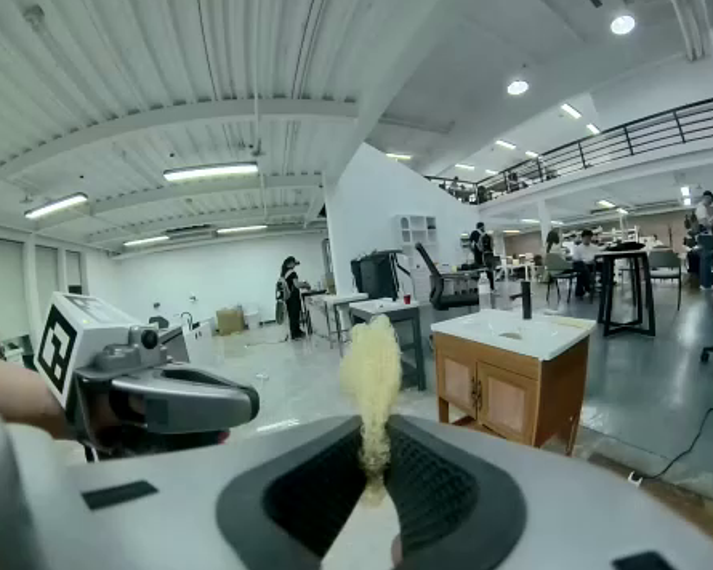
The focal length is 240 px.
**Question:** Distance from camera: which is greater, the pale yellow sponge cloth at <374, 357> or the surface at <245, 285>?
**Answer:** surface at <245, 285>

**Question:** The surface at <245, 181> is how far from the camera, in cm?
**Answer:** 382.1

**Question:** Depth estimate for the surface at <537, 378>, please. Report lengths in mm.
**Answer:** 603

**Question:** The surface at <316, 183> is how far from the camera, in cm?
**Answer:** 417.5

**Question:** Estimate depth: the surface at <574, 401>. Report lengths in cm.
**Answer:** 69.5

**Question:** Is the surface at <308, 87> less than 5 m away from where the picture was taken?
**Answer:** yes

